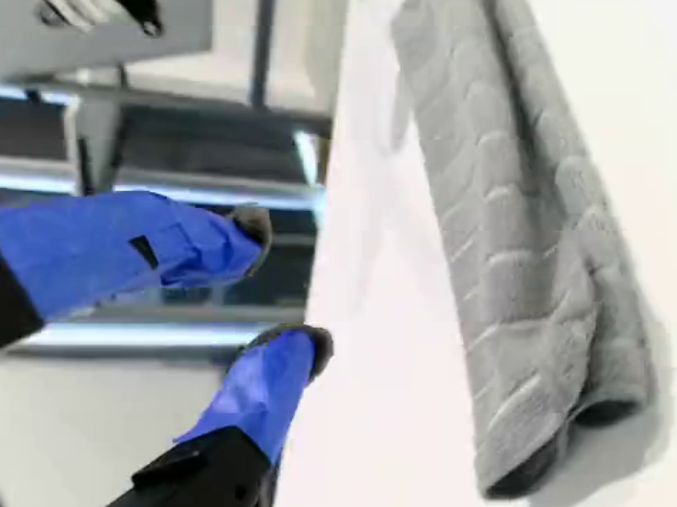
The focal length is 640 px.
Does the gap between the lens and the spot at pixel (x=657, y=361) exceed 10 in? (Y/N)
N
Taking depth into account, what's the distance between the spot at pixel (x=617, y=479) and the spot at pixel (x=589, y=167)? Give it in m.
0.114
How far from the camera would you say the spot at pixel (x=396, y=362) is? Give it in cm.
45.8
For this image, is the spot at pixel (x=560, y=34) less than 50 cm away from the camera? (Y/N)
Y
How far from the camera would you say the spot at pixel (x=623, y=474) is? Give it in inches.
8.4
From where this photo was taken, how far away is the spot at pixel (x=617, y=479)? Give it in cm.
21.5
